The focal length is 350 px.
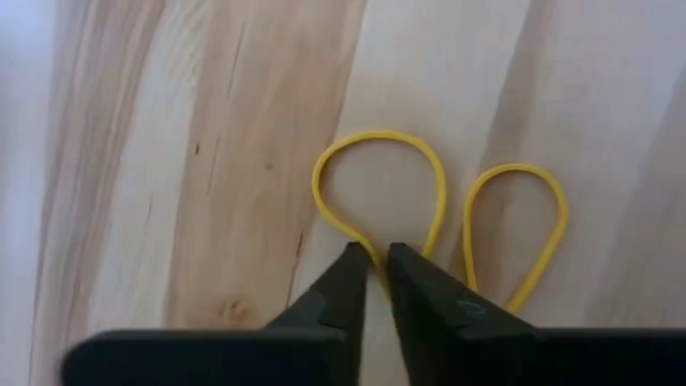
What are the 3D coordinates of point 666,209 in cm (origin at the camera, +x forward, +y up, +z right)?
(10.0, -0.4, 9.3)

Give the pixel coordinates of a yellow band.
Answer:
(381, 193)

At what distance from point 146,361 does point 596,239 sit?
0.383ft

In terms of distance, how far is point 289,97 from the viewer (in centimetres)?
9.9

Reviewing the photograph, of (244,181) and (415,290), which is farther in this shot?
(244,181)

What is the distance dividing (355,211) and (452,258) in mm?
33

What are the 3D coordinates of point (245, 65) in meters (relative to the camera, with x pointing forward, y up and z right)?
(0.098, 0.037, -0.028)

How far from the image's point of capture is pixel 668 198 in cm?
9.9

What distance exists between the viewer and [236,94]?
9.9cm

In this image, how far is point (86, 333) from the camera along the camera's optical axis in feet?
0.383

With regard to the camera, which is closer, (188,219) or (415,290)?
(415,290)

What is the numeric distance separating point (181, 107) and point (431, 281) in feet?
0.275

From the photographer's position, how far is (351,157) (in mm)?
101

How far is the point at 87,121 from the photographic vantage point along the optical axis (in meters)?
0.103

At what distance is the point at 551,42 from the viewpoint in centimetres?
9.3

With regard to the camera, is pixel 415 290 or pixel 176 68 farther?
pixel 176 68

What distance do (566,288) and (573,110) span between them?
5.4cm

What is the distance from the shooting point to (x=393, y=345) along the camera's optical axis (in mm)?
113
